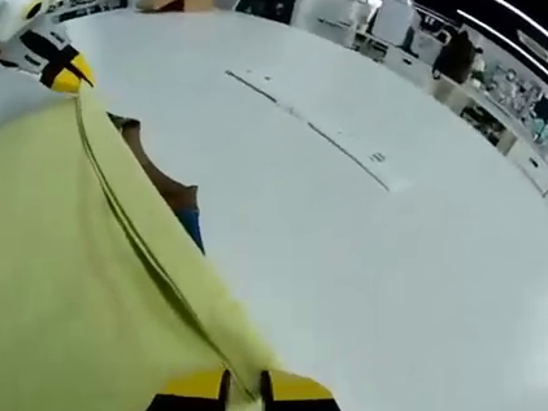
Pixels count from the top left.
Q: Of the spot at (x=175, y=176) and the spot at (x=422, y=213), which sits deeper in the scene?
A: spot at (x=422, y=213)
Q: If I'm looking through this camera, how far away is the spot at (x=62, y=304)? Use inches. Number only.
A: 4.0
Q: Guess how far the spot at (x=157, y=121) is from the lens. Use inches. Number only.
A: 9.4
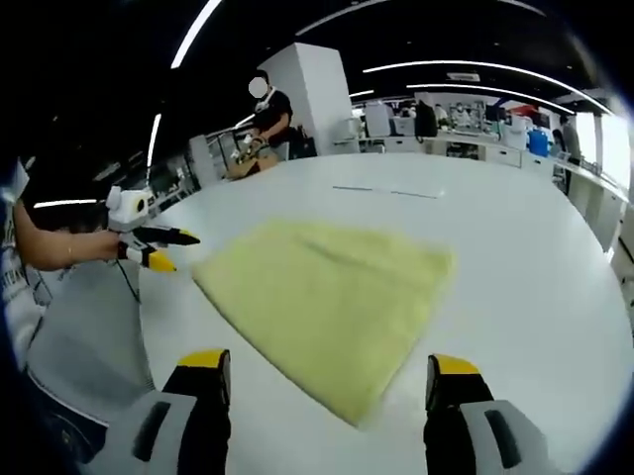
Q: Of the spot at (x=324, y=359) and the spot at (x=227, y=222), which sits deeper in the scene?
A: spot at (x=227, y=222)
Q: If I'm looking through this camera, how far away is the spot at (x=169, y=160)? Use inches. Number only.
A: 151.7
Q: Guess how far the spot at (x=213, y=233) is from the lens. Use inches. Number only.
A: 19.1
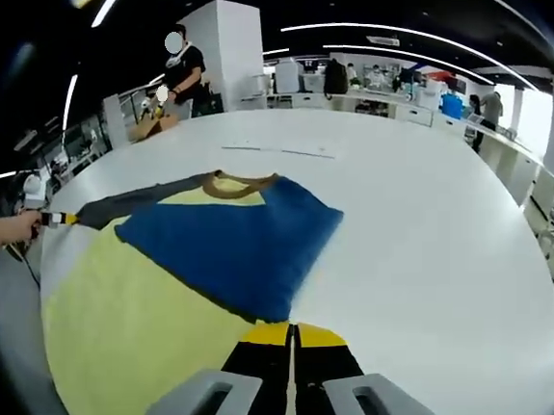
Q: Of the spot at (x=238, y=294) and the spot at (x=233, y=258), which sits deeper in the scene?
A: spot at (x=233, y=258)
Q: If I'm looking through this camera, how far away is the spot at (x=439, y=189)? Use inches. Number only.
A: 10.0
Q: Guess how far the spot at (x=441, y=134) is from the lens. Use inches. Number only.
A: 21.8
